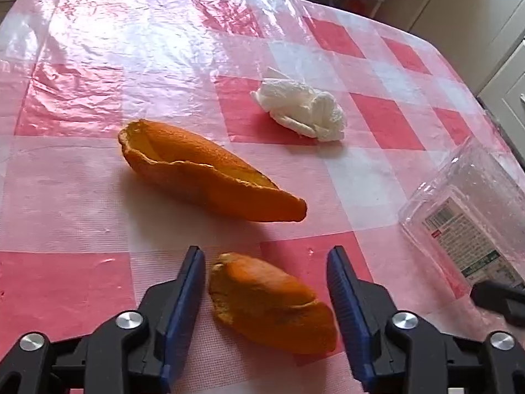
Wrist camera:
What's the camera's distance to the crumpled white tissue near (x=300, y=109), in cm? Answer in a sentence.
The crumpled white tissue near (x=300, y=109) sits 19.2 centimetres from the camera.
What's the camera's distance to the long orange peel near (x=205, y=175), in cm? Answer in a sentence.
The long orange peel near (x=205, y=175) sits 12.8 centimetres from the camera.
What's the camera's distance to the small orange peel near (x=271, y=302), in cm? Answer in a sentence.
The small orange peel near (x=271, y=302) sits 10.4 centimetres from the camera.
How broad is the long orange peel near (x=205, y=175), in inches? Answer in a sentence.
Width-wise, the long orange peel near (x=205, y=175) comes in at 1.0 inches.
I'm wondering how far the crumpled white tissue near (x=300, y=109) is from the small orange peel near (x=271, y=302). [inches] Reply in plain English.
Straight-line distance, the small orange peel near (x=271, y=302) to the crumpled white tissue near (x=300, y=109): 4.7 inches.
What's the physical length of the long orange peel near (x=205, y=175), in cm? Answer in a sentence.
Measured end to end, the long orange peel near (x=205, y=175) is approximately 8.5 centimetres.
